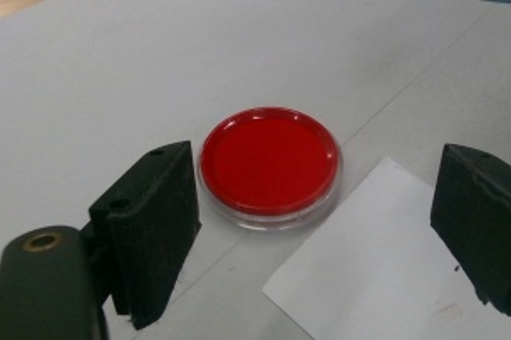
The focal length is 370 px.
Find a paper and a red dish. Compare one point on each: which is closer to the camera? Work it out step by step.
Paper: pixel (404, 283), depth ≈ 17.6 cm
Red dish: pixel (270, 168), depth ≈ 19.9 cm
Depths: 17.6 < 19.9
Closer: paper
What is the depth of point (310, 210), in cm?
18.7
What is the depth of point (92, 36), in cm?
28.9
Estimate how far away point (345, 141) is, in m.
0.23
